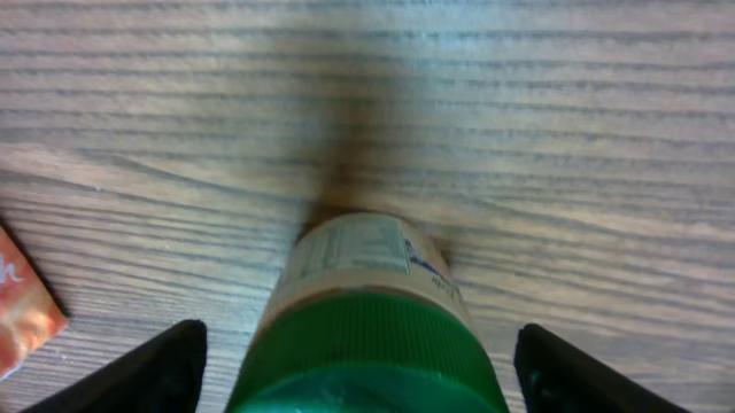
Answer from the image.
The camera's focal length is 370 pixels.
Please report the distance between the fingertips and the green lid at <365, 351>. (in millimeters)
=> 24 mm.
